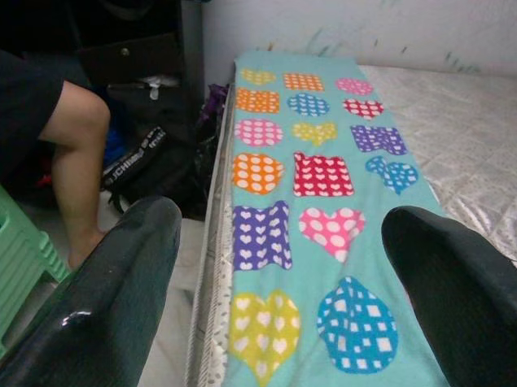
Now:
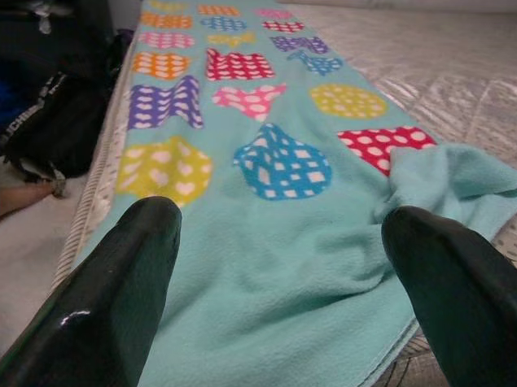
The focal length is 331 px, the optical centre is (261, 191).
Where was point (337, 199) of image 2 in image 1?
[400, 378]
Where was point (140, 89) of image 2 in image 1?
[241, 213]
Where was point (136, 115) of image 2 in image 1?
[240, 252]
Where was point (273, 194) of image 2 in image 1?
[348, 364]
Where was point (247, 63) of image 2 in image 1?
[329, 172]
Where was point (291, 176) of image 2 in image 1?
[363, 341]
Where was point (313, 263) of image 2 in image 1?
out of view
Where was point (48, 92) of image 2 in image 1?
[148, 144]
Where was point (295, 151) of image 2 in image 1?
[368, 307]
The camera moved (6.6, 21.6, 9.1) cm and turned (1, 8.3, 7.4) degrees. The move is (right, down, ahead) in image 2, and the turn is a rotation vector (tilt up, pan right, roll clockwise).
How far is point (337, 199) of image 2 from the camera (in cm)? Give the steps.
Same point in image 1: (400, 378)
Lens distortion: small
Without the rotation = (400, 378) rotated by (-1, -8.3, -7.4) degrees = (369, 360)
Disparity in y = 360 - 199 = 161 px
Pixels from centre = 360 - 191 = 169 px
Depth = (focal length * move down - pixels from centre * move ahead) / disparity = (331 * 21.6 - 169 * 9.1) / 161 = (7149.6 - 1537.9) / 161 = 5611.7 / 161 = 34.9 cm
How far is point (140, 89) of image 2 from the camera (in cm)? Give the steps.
Same point in image 1: (241, 213)
Lens distortion: small
Without the rotation = (241, 213) rotated by (-1, -8.3, -7.4) degrees = (196, 225)
Disparity in y = 225 - 89 = 136 px
Pixels from centre = 225 - 191 = 34 px
Depth = (focal length * move down - pixels from centre * move ahead) / disparity = (331 * 21.6 - 34 * 9.1) / 136 = (7149.6 - 309.4) / 136 = 6840.2 / 136 = 50.3 cm
